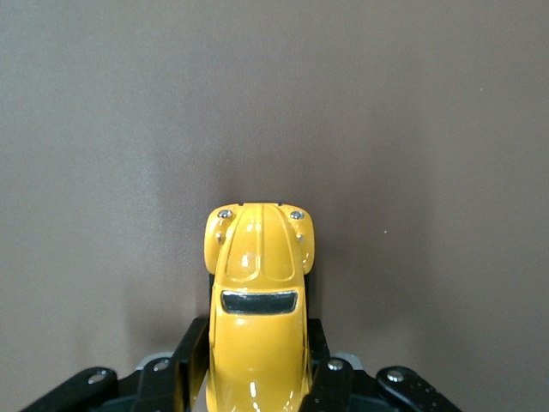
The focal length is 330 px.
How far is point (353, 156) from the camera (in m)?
0.162
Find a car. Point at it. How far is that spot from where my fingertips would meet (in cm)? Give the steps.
Where the fingertips would meet: at (256, 335), depth ~ 16.4 cm
Car: at (259, 301), depth ~ 12.4 cm
Forward = object depth - fingertip depth = 12.4 - 16.4 = -4.0 cm
Right of the fingertips ~ 0.4 cm
Down from the fingertips ~ -2.8 cm
Distance = sqrt(forward**2 + right**2 + down**2) = sqrt((-4.0)**2 + 0.4**2 + (-2.8)**2) = 4.9 cm
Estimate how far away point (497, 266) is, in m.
0.172
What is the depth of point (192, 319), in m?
0.157
